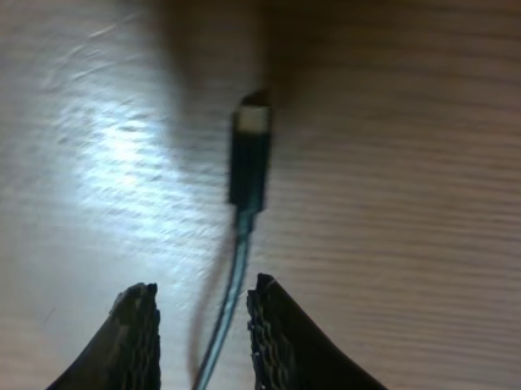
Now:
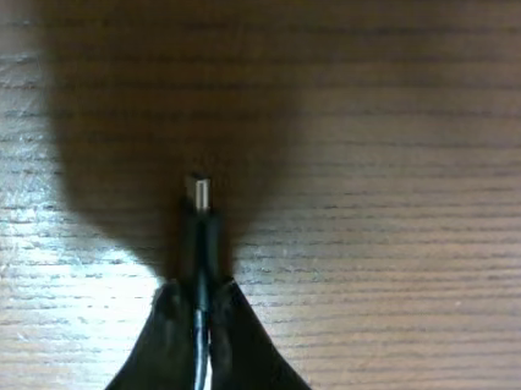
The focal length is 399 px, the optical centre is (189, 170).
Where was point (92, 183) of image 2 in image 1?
[203, 104]
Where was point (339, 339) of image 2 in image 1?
[365, 259]
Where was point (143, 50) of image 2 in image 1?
[265, 4]
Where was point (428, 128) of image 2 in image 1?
[468, 93]
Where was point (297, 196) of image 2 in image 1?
[357, 135]
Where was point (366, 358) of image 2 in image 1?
[384, 280]
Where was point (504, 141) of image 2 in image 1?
out of view
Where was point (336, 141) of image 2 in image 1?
[395, 94]
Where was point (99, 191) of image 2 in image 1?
[207, 111]
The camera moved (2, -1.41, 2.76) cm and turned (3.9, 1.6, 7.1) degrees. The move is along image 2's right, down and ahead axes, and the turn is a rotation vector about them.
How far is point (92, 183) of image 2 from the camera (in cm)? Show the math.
In image 1: (203, 104)
Lens distortion: small
With the camera's turn undone = (203, 104) rotated by (-3.9, -1.6, -7.1) degrees = (185, 131)
Shift in x = 185 - 92 = 93 px
Pixels from centre = 185 - 189 = -4 px
Depth = (focal length · move right - pixels from centre · move ahead) / shift = (399 · 2 - (-4) · 2.76) / 93 = (798 - (-11.04)) / 93 = 809.04 / 93 = 8.7 cm
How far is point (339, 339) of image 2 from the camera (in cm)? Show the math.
In image 1: (365, 259)
Lens distortion: small
With the camera's turn undone = (365, 259) rotated by (-3.9, -1.6, -7.1) degrees = (366, 265)
Shift in y = 265 - 339 = -74 px
Pixels from centre = 265 - 170 = 95 px
Depth = (focal length · move down - pixels from centre · move ahead) / shift = (399 · (-1.41) - 95 · 2.76) / (-74) = (-562.59 - 262.2) / (-74) = -824.79 / (-74) = 11.1 cm
